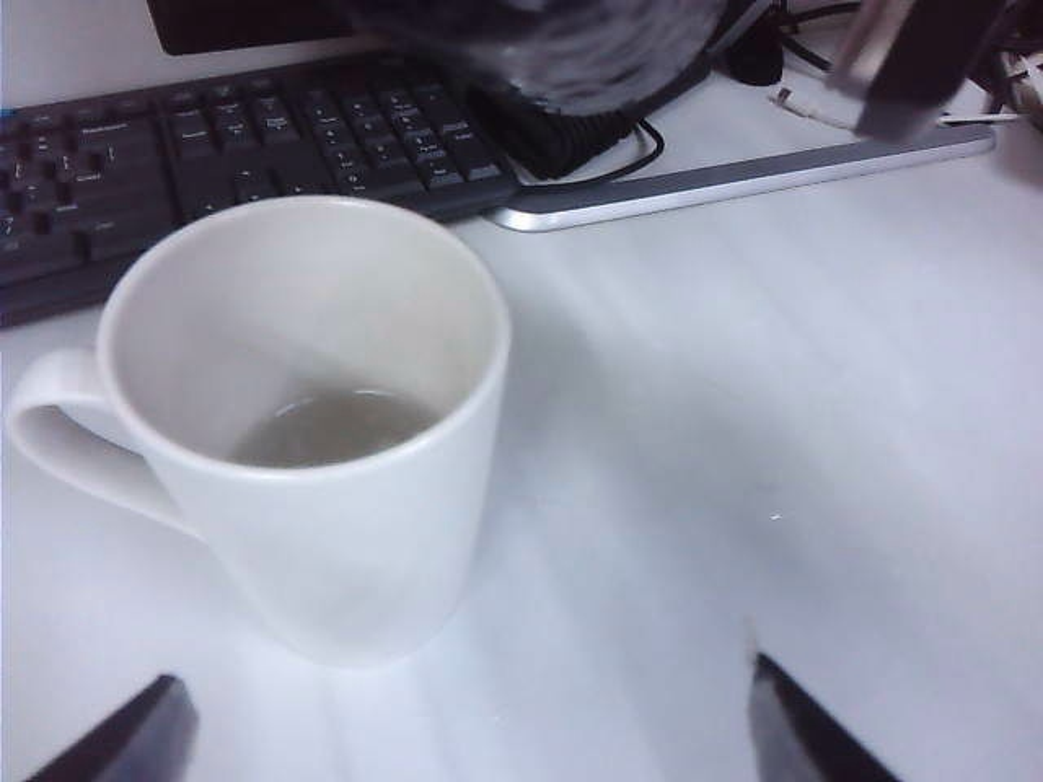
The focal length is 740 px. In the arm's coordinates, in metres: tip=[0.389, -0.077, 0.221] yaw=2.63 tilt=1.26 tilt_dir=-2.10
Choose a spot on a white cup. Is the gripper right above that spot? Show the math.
White cup: at (310, 426)
Going straight down, the gripper lands: below the picture
Offset right in the picture: about -0.056 m
Offset up in the picture: about 0.111 m
Picture right, in the arm's axes = (cos(yaw), sin(yaw)) = (cos(2.63), sin(2.63)) = (-0.872, 0.490)
Picture up, in the arm's axes = (-sin(yaw), cos(yaw)) = (-0.490, -0.872)
Move = offset right * picture right + offset up * picture up = -0.056 * (-0.872, 0.490) + 0.111 * (-0.490, -0.872) = (-0.006, -0.124) m
New position = tip + move = (0.389, -0.077) + (-0.006, -0.124) = (0.383, -0.201) m
Length of the move = sqrt((-0.006)^2 + (-0.124)^2) = 0.124 m
Lined up (within 0.02 m)? 0.124 >= 0.02, so no
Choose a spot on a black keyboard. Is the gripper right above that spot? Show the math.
Black keyboard: at (212, 163)
Going straight down, the gripper lands: below the picture
Offset right in the picture: about -0.133 m
Offset up in the picture: about 0.261 m
Picture right, in the arm's axes = (cos(yaw), sin(yaw)) = (cos(2.63), sin(2.63)) = (-0.872, 0.490)
Picture up, in the arm's axes = (-sin(yaw), cos(yaw)) = (-0.490, -0.872)
Move = offset right * picture right + offset up * picture up = -0.133 * (-0.872, 0.490) + 0.261 * (-0.490, -0.872) = (-0.012, -0.293) m
New position = tip + move = (0.389, -0.077) + (-0.012, -0.293) = (0.377, -0.370) m
Length of the move = sqrt((-0.012)^2 + (-0.293)^2) = 0.293 m
Lined up (within 0.02 m)? 0.293 >= 0.02, so no
